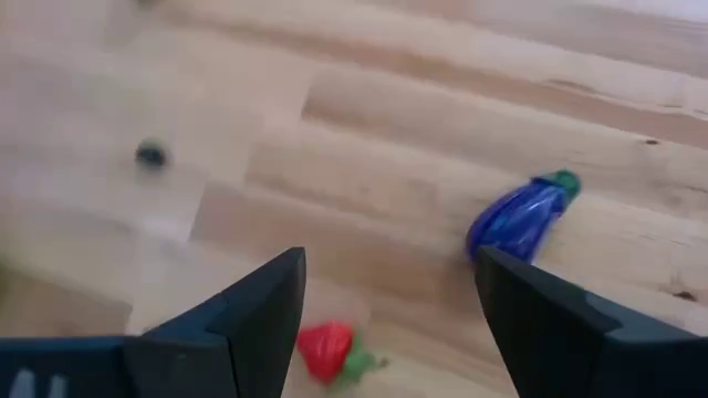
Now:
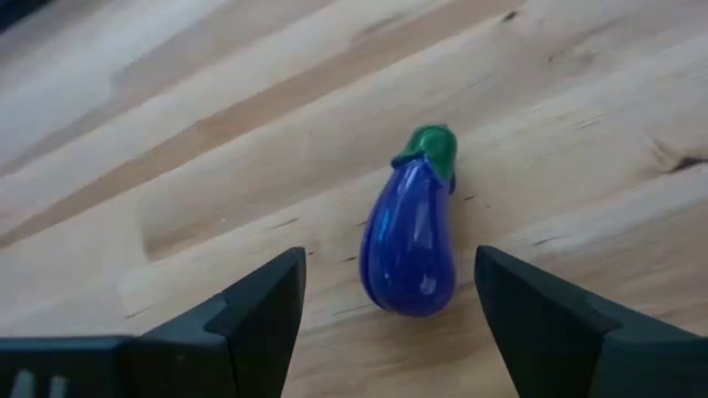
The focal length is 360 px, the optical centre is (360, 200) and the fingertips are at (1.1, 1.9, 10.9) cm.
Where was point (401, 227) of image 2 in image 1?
[513, 228]
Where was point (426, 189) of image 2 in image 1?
[545, 212]
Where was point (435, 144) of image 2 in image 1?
[568, 185]
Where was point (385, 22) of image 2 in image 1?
[573, 85]
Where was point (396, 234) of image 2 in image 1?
[508, 231]
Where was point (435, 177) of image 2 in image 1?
[559, 206]
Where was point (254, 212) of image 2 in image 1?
[411, 143]
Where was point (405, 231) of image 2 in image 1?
[514, 232]
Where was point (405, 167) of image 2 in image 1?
[544, 188]
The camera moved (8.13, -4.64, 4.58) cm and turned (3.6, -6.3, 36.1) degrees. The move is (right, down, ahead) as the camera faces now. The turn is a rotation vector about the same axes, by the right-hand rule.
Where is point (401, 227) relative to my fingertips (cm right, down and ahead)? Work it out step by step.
Match in image 1: (513, 228)
Lens distortion: small
Without the rotation = (513, 228) rotated by (-3.6, 6.3, -36.1) degrees = (553, 138)
Shift in x = 553 − 401 = 152 px
Pixels from centre = 553 − 360 = 193 px
Depth = (focal length × move right − pixels from centre × move ahead) / shift = (360 × 8.13 − 193 × 4.58) / 152 = (2926.8 − 883.94) / 152 = 2042.86 / 152 = 13.4 cm
Right of the camera = (x − centre x) × depth / focal length = (401 − 360) × 13.4 / 360 = 1.5 cm
Down from the camera = (y − centre y) × depth / focal length = (227 − 200) × 13.4 / 360 = 1.0 cm
Offset = (right, down, depth) − fingertips = (1.5, 1.0, 13.4) − (1.1, 1.9, 10.9) = (0.4, -0.9, 2.5) cm
Would closing now pinch that exact spot? no
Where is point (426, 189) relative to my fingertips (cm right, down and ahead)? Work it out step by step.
Match in image 1: (545, 212)
Lens distortion: small
Without the rotation = (545, 212) rotated by (-3.6, 6.3, -36.1) degrees = (571, 104)
Shift in x = 571 − 426 = 145 px
Pixels from centre = 571 − 360 = 211 px
Depth = (focal length × move right − pixels from centre × move ahead) / shift = (360 × 8.13 − 211 × 4.58) / 145 = (2926.8 − 966.38) / 145 = 1960.42 / 145 = 13.5 cm
Right of the camera = (x − centre x) × depth / focal length = (426 − 360) × 13.5 / 360 = 2.5 cm
Down from the camera = (y − centre y) × depth / focal length = (189 − 200) × 13.5 / 360 = -0.4 cm
Offset = (right, down, depth) − fingertips = (2.5, -0.4, 13.5) − (1.1, 1.9, 10.9) = (1.4, -2.3, 2.6) cm
Would closing now pinch that exact spot? no
